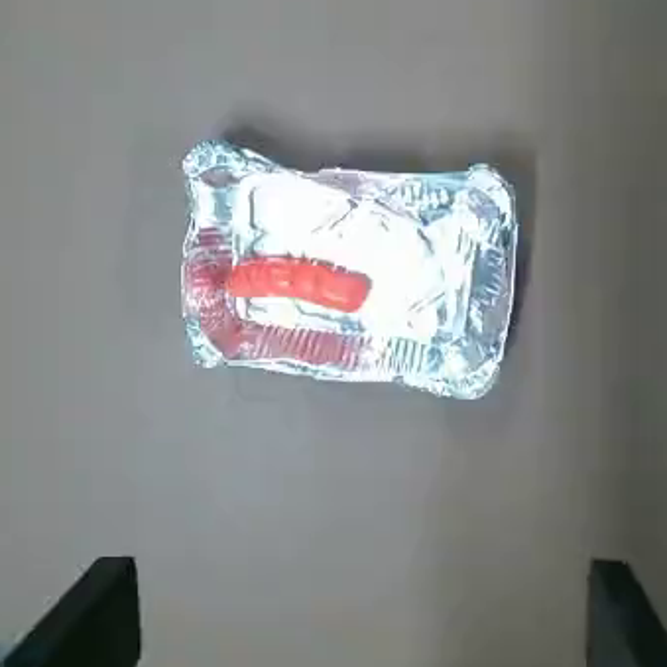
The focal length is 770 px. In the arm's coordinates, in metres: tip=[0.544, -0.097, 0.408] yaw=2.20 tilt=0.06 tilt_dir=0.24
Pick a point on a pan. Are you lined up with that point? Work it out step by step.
Pan: at (435, 282)
Going straight down, the gripper lands at: (420, 292)
Gap right in the picture ~ 0.011 m
Gap up in the picture ~ 0.007 m
Picture right, in the arm's axes = (cos(yaw), sin(yaw)) = (cos(2.20), sin(2.20)) = (-0.589, 0.808)
Picture up, in the arm's axes = (-sin(yaw), cos(yaw)) = (-0.808, -0.589)
Move = gap right * picture right + gap up * picture up = 0.011 * (-0.589, 0.808) + 0.007 * (-0.808, -0.589) = (-0.012, 0.005) m
Goal = tip + move = (0.544, -0.097) + (-0.012, 0.005) = (0.532, -0.092) m
Length of the move = sqrt((-0.012)**2 + 0.005**2) = 0.013 m
Lined up (within 0.02 m)? 0.013 < 0.02, so yes
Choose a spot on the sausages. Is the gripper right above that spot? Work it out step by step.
Sausages: at (298, 282)
Going straight down, the gripper lands at: (420, 292)
Gap right in the picture ~ -0.086 m
Gap up in the picture ~ 0.007 m
Picture right, in the arm's axes = (cos(yaw), sin(yaw)) = (cos(2.20), sin(2.20)) = (-0.589, 0.808)
Picture up, in the arm's axes = (-sin(yaw), cos(yaw)) = (-0.808, -0.589)
Move = gap right * picture right + gap up * picture up = -0.086 * (-0.589, 0.808) + 0.007 * (-0.808, -0.589) = (0.045, -0.074) m
Goal = tip + move = (0.544, -0.097) + (0.045, -0.074) = (0.589, -0.171) m
Length of the move = sqrt(0.045**2 + (-0.074)**2) = 0.087 m
Lined up (within 0.02 m)? 0.087 >= 0.02, so no
